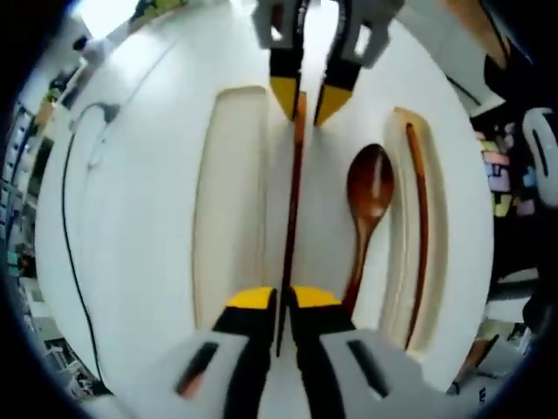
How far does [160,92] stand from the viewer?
166 mm

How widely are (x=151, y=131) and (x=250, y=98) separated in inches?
4.65

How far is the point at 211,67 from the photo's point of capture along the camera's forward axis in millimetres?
172

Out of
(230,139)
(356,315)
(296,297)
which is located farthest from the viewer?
(230,139)

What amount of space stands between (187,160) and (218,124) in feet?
0.142

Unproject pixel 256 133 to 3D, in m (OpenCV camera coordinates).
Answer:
(-0.023, -0.062, 0.144)

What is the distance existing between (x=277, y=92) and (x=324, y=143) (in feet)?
0.185

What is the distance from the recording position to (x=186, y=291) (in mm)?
117

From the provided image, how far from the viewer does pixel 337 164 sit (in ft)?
0.452

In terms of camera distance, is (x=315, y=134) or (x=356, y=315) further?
(x=315, y=134)

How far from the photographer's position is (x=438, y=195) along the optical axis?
0.122 metres

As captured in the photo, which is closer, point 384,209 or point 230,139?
point 384,209

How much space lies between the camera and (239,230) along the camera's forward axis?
12.7 cm

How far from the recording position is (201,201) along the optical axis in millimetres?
132

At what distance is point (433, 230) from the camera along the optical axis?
0.123m

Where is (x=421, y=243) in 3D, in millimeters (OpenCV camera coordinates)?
(118, 32, 121)

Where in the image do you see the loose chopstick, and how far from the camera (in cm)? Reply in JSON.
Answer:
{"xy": [293, 209], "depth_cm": 13.0}
